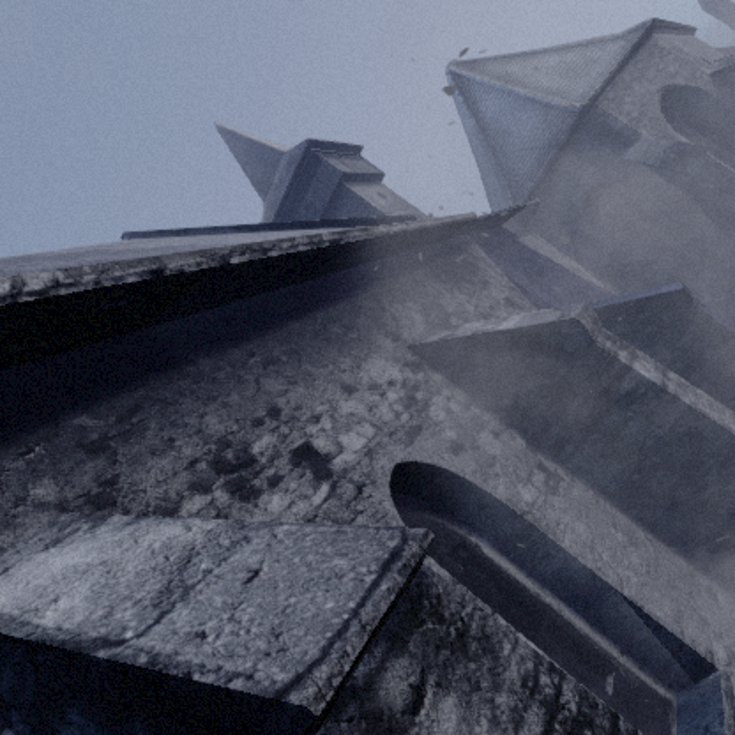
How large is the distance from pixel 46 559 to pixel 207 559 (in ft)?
2.40

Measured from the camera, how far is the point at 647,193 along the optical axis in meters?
14.5

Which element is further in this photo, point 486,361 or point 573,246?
point 573,246

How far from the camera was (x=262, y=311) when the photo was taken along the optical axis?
471 centimetres

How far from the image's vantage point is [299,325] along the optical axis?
482 cm

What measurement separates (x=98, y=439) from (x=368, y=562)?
6.50 feet

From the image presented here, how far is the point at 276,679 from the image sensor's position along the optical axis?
3.71ft

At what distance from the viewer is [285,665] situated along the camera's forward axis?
1167 mm

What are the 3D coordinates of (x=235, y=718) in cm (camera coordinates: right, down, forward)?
(-29, 77, 116)

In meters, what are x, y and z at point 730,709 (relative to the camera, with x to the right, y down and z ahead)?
(2.42, 2.29, 3.62)

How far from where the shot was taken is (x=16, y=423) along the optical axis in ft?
8.95

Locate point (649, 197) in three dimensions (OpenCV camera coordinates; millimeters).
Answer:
(6849, -4079, 14479)

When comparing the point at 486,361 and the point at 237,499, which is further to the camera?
the point at 486,361

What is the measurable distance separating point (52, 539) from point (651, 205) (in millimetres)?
15662

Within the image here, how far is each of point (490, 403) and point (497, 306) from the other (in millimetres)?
2857

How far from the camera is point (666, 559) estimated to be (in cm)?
476

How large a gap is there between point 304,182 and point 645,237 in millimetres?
11659

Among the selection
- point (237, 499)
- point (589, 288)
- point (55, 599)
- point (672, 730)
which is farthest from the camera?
point (589, 288)

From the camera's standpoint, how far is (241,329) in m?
4.35

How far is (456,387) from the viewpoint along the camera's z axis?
5.35 m

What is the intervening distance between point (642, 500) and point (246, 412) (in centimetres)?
361

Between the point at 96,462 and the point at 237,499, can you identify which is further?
the point at 237,499

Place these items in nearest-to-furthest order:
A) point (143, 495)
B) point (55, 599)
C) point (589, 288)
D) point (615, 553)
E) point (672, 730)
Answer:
point (55, 599) → point (143, 495) → point (672, 730) → point (615, 553) → point (589, 288)
